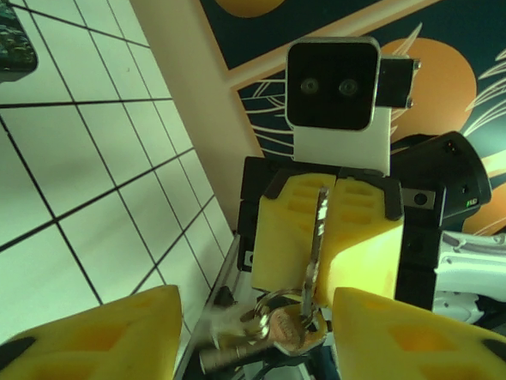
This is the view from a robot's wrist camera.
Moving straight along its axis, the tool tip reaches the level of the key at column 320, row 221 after 0.9 in.
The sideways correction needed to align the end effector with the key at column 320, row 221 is 0.8 in right.
